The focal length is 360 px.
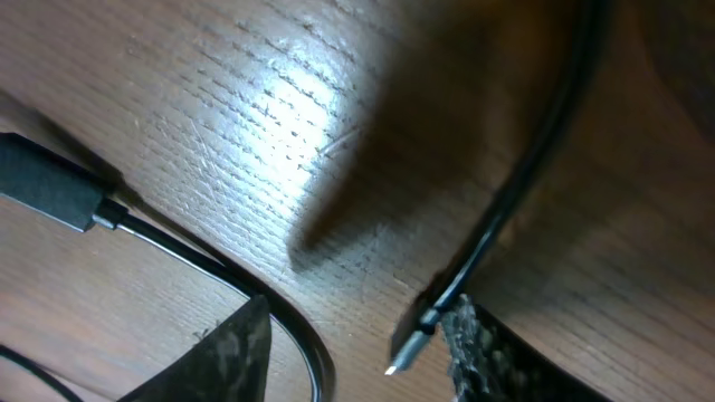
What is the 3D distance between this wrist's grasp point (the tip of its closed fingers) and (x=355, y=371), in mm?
40

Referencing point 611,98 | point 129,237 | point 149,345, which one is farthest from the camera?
point 149,345

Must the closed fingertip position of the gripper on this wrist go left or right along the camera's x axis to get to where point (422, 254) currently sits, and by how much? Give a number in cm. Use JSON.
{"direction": "right", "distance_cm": 1.7}

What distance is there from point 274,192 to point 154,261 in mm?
59

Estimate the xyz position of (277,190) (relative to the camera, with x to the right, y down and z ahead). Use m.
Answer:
(-0.019, -0.002, 0.089)

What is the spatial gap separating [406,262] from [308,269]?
0.093ft

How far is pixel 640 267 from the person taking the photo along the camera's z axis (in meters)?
0.076

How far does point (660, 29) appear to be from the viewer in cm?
5.4

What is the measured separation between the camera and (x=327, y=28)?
0.212 feet

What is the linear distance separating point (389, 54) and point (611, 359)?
95 mm

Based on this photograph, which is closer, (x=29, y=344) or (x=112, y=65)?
(x=112, y=65)

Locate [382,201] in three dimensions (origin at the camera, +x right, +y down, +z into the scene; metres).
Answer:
(0.006, 0.000, 0.083)

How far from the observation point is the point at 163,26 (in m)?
0.072

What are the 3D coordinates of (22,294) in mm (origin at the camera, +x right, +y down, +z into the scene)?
(-145, 42, 158)

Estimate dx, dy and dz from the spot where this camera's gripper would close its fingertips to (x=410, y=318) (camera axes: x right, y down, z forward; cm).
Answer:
(1.6, -0.1, 0.8)

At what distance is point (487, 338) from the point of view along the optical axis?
0.076m

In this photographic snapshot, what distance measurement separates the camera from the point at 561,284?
84 millimetres

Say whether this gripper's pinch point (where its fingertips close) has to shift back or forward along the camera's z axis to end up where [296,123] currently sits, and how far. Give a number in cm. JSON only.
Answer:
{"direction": "back", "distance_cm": 1.8}

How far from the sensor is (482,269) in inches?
3.44

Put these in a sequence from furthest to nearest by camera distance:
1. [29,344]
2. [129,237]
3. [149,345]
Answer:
1. [29,344]
2. [149,345]
3. [129,237]

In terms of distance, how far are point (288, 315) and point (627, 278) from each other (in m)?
0.092

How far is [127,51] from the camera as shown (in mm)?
77

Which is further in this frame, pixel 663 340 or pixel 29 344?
pixel 29 344

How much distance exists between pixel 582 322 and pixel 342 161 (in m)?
0.071

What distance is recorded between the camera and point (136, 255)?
0.392 ft

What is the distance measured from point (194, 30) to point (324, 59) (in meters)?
0.027

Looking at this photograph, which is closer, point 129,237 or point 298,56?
point 298,56
